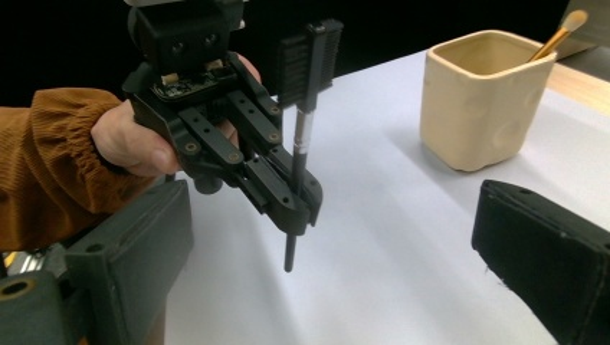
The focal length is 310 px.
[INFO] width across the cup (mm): 101
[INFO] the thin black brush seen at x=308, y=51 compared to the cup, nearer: thin black brush
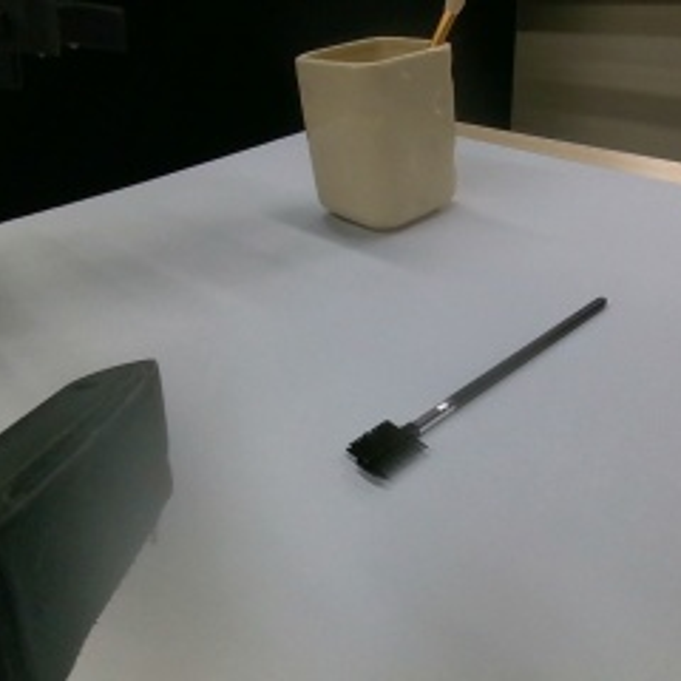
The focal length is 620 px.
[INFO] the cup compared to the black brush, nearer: black brush
